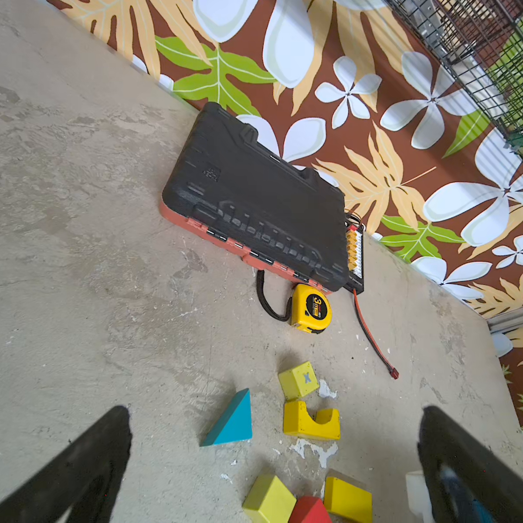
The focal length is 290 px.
Estimate how far the yellow brick seen at (298, 423) sits to the left or right of the gripper tips. Use a full sentence.

The sideways correction needed to align the end effector with the yellow brick seen at (298, 423) is 1.0 inches right.

From the camera, how far is the yellow cube seen at (298, 380)? Use a full sentence.

In camera coordinates, the yellow cube seen at (298, 380) has a depth of 12.8 inches.

Is the gripper more to the left than the yellow cube seen at (298, 380) is?

yes

Distance the end effector must still advance to come level with the yellow brick seen at (298, 423)? Use a full sentence.

To be level with the yellow brick seen at (298, 423), the gripper must still advance 5.4 inches.

